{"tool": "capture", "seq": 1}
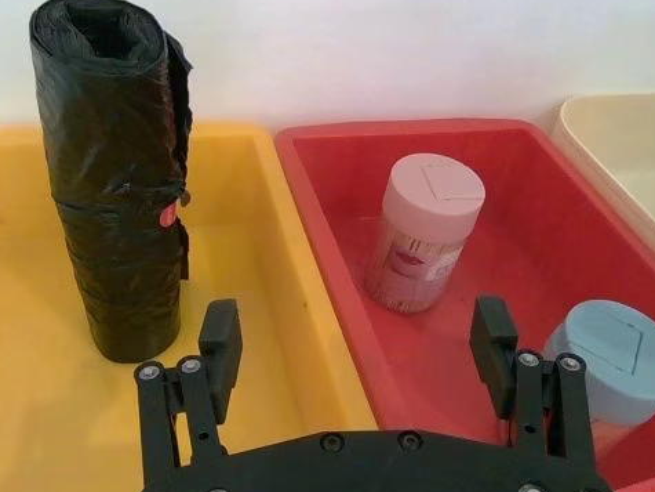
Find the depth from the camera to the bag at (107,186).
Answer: 19.9 centimeters
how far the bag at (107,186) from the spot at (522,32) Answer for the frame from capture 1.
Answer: 27.6 centimeters
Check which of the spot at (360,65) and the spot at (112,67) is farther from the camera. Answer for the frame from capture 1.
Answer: the spot at (360,65)
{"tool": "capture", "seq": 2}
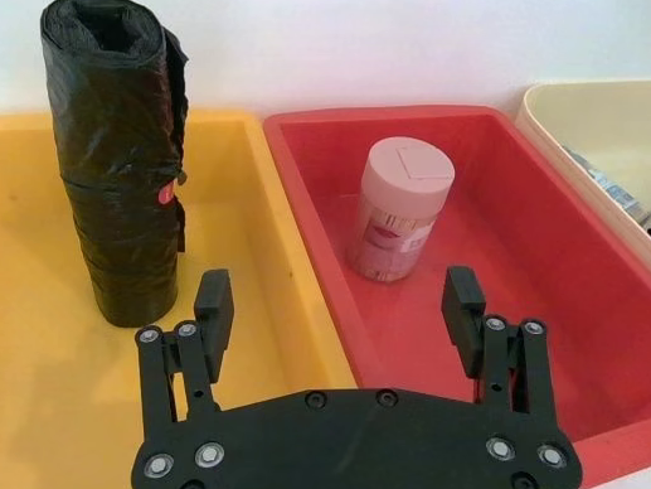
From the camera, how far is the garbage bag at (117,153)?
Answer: 19.2 centimeters
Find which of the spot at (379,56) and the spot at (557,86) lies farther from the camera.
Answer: the spot at (557,86)
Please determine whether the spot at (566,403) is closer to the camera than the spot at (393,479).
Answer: no
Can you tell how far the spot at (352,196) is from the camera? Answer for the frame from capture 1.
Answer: 36.3 centimeters
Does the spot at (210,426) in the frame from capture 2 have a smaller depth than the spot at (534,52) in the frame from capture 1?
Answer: yes
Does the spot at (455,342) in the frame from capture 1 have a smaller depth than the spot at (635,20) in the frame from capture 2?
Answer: yes
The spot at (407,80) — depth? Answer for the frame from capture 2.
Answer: 34.9 centimeters
